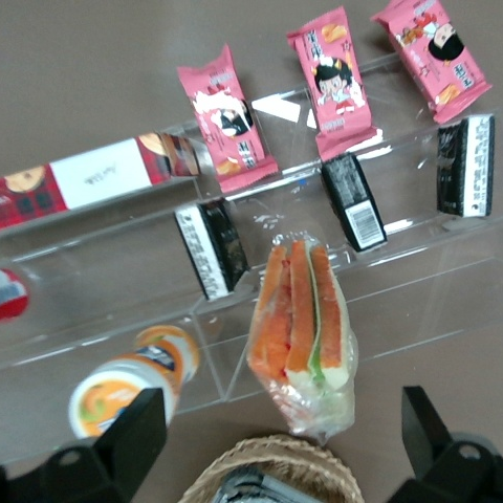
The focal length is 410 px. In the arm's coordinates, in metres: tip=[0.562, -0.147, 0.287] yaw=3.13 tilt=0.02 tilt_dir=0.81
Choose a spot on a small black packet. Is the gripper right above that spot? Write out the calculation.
Small black packet: at (353, 203)
Going straight down, the gripper lands at: (296, 334)
Error right in the picture ≈ 0.039 m
Error up in the picture ≈ 0.067 m
Picture right, in the arm's axes = (cos(yaw), sin(yaw)) = (cos(3.13), sin(3.13)) = (-1.000, 0.012)
Picture up, in the arm's axes = (-sin(yaw), cos(yaw)) = (-0.012, -1.000)
Move = error right · picture right + error up · picture up = 0.039 · (-1.000, 0.012) + 0.067 · (-0.012, -1.000) = (-0.040, -0.067) m
New position = tip + move = (0.562, -0.147) + (-0.040, -0.067) = (0.522, -0.214) m
Distance to move = √((-0.040)² + (-0.067)²) = 0.078 m
Lined up (within 0.02 m)? 0.078 ≥ 0.02, so no
